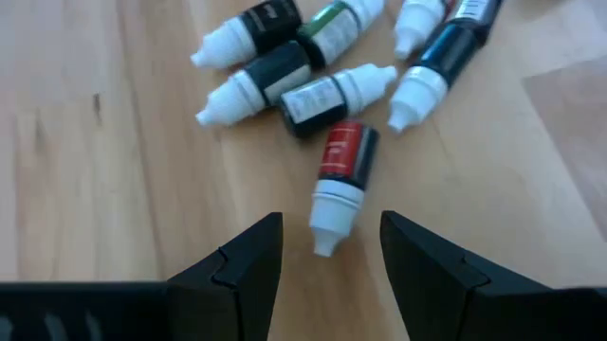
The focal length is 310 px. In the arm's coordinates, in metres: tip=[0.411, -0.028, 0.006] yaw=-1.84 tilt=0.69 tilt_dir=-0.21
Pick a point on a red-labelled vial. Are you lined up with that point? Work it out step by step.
Red-labelled vial: at (351, 147)
Where the gripper would land if lowered straight down: (333, 227)
Gap right in the picture ≈ 0.006 m
Gap up in the picture ≈ 0.026 m
Picture right, in the arm's axes = (cos(yaw), sin(yaw)) = (cos(-1.84), sin(-1.84)) = (-0.266, -0.964)
Picture up, in the arm's axes = (-sin(yaw), cos(yaw)) = (0.964, -0.266)
Move = gap right × picture right + gap up × picture up = 0.006 × (-0.266, -0.964) + 0.026 × (0.964, -0.266) = (0.023, -0.013) m
New position = tip + move = (0.411, -0.028) + (0.023, -0.013) = (0.434, -0.041) m
Length of the move = √(0.023² + (-0.013)²) = 0.026 m
Lined up (within 0.02 m)? 0.026 ≥ 0.02, so no
